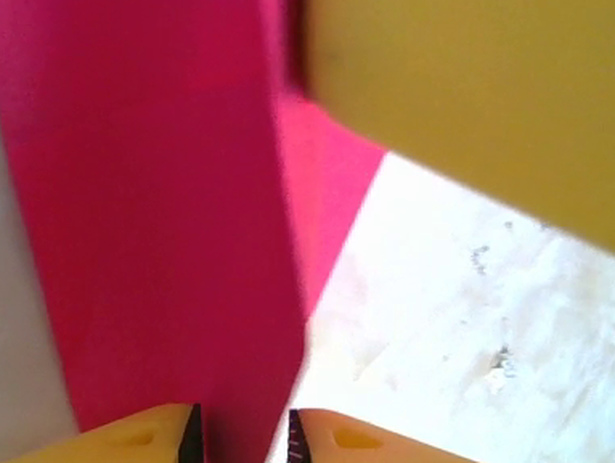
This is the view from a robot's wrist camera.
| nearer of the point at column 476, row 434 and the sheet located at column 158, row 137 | the sheet located at column 158, row 137 |
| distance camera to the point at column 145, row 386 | 4 inches |
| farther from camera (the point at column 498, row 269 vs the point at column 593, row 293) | the point at column 593, row 293 |
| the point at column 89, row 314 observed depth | 3 inches |
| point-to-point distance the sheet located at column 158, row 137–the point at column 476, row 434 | 6 inches |
